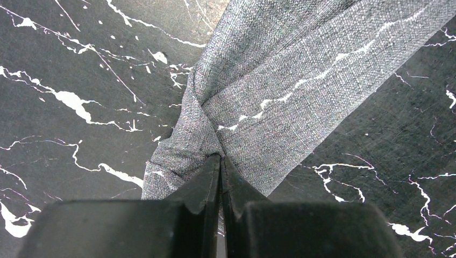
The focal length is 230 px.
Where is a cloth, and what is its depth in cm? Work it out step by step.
Position in the image: (299, 56)
Endpoints: (221, 18), (331, 132)
Apparent span = √((331 − 221)² + (132 − 18)²) = 158 px
Real span ≈ 9.0 cm
Depth = focal length × real span ÷ apparent span = 230 × 9.0 ÷ 158 = 13.1 cm
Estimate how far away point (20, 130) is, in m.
0.16
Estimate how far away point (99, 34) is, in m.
0.14
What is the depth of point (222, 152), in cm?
14.0
